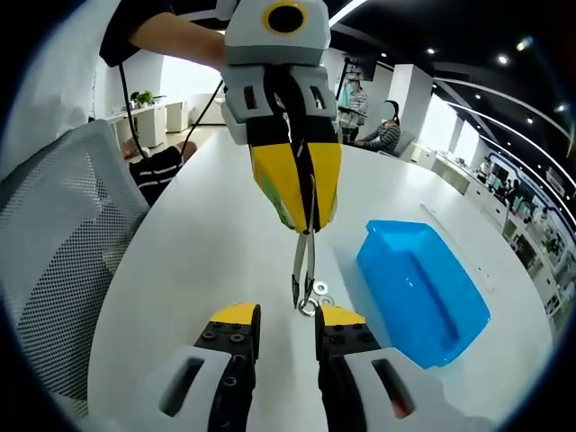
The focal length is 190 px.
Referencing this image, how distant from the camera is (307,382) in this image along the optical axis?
0.103 metres

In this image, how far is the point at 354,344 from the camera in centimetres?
6.4

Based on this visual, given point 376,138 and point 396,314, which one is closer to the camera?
point 396,314

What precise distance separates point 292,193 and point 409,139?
239.7 centimetres

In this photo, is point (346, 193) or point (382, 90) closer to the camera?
point (346, 193)

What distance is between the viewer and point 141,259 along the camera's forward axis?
15.8cm

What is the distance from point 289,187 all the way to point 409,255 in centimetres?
23.4

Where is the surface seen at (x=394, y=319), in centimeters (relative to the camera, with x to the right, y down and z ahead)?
(9.7, 9.2, 13.9)

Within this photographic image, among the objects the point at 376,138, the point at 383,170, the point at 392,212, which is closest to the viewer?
the point at 392,212

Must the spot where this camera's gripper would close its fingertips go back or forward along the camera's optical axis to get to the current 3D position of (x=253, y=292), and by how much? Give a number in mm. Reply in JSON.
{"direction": "forward", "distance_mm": 38}

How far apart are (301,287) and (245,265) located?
0.196 feet

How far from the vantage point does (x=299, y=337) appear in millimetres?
135

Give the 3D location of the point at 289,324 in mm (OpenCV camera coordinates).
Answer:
(0, 88, 143)

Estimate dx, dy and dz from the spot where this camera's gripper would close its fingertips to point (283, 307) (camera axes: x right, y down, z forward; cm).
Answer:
(-0.9, 1.5, 3.0)

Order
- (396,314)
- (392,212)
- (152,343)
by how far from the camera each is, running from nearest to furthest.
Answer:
(152,343) → (396,314) → (392,212)

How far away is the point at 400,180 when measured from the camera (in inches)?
20.67

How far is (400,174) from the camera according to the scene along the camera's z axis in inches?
23.29

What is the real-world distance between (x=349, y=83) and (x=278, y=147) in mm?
2046

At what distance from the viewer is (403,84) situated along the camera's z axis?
2786 millimetres

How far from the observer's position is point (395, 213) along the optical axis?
33.5 centimetres

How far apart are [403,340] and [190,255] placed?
22.5 cm

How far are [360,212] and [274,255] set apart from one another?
18.1 centimetres

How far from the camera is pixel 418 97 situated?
2.802 m

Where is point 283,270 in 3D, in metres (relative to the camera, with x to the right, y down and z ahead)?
(-0.005, 0.052, 0.190)

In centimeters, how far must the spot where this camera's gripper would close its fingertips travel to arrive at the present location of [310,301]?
4.4

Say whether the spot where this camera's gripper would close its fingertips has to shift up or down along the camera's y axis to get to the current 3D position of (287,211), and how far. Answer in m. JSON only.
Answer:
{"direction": "up", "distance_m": 0.066}

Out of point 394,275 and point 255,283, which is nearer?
point 394,275
